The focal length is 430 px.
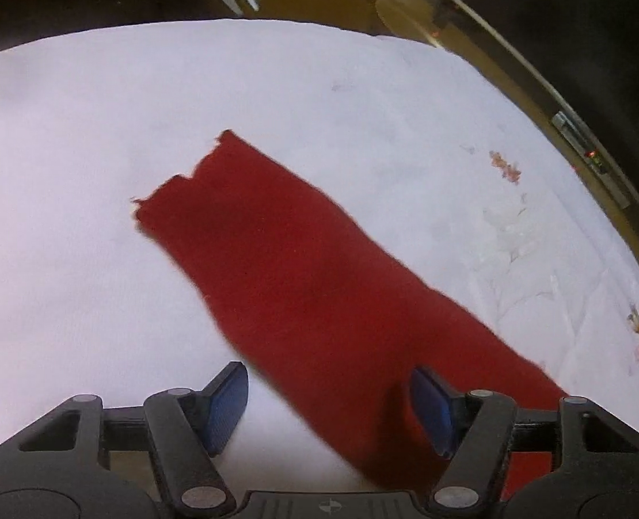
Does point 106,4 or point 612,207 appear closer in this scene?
point 612,207

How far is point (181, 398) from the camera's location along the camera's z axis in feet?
0.314

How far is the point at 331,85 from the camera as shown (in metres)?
0.265

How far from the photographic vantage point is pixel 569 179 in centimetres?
42.8

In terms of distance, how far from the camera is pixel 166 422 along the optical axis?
83 mm

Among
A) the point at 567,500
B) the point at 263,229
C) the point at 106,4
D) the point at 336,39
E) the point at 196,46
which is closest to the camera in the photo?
the point at 567,500

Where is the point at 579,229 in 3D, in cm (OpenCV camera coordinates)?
(25.5, -3.0, 36.7)

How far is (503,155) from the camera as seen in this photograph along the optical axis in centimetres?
35.1

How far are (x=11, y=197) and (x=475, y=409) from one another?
166mm

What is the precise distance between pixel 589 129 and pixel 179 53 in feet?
2.967

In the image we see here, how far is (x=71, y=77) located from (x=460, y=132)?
0.924 ft

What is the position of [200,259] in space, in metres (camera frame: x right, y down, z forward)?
(-0.044, 0.000, 0.155)

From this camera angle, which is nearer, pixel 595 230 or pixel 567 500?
pixel 567 500

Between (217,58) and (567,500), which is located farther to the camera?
(217,58)

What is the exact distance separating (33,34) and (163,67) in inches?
55.20

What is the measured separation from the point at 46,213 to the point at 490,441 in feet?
0.504

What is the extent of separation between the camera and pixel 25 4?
1107 millimetres

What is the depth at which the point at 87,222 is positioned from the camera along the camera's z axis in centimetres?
14.0

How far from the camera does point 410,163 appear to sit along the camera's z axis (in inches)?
10.30

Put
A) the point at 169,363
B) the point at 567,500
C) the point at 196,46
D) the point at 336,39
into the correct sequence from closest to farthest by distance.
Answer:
the point at 567,500, the point at 169,363, the point at 196,46, the point at 336,39

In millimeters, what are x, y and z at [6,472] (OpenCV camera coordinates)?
(-56, 37, 54)

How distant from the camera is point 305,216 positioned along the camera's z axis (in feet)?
0.604

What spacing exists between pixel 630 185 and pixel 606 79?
0.791ft
